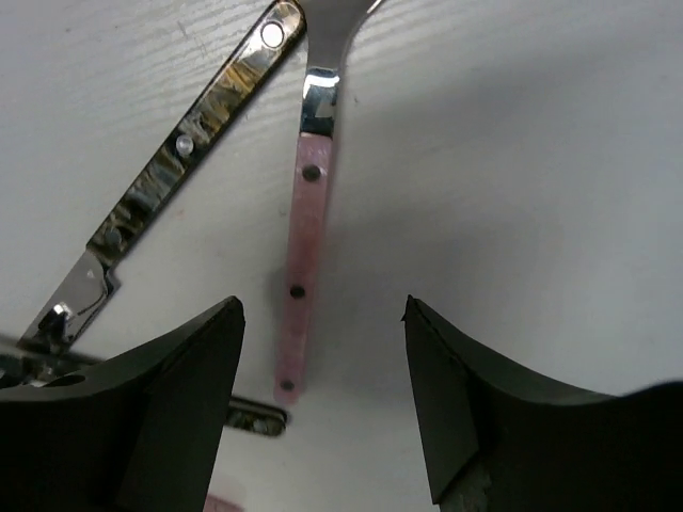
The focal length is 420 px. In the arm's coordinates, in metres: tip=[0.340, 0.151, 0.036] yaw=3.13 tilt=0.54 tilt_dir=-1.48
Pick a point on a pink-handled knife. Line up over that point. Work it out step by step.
Pink-handled knife: at (333, 20)
Spot straight below the gripper: (329, 283)
Gap right in the image ~ 0.002 m
Gap up in the image ~ 0.095 m
Image right, in the arm's axes = (cos(yaw), sin(yaw)) = (cos(3.13), sin(3.13)) = (-1.000, 0.012)
Image up, in the arm's axes = (-sin(yaw), cos(yaw)) = (-0.012, -1.000)
Move = gap right * image right + gap up * image up = 0.002 * (-1.000, 0.012) + 0.095 * (-0.012, -1.000) = (-0.003, -0.095) m
Target = tip + move = (0.340, 0.151) + (-0.003, -0.095) = (0.337, 0.056) m
Length of the move = sqrt((-0.003)**2 + (-0.095)**2) = 0.095 m
Lined up before moving (within 0.02 m)? 0.095 >= 0.02, so no
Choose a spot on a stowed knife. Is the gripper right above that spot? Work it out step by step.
Stowed knife: at (89, 287)
Spot straight below the gripper: (329, 283)
Gap right in the image ~ -0.102 m
Gap up in the image ~ -0.003 m
Image right, in the arm's axes = (cos(yaw), sin(yaw)) = (cos(3.13), sin(3.13)) = (-1.000, 0.012)
Image up, in the arm's axes = (-sin(yaw), cos(yaw)) = (-0.012, -1.000)
Move = gap right * image right + gap up * image up = -0.102 * (-1.000, 0.012) + (-0.003) * (-0.012, -1.000) = (0.102, 0.002) m
Target = tip + move = (0.340, 0.151) + (0.102, 0.002) = (0.442, 0.153) m
Length of the move = sqrt(0.102**2 + 0.002**2) = 0.102 m
Lined up (within 0.02 m)? 0.102 >= 0.02, so no
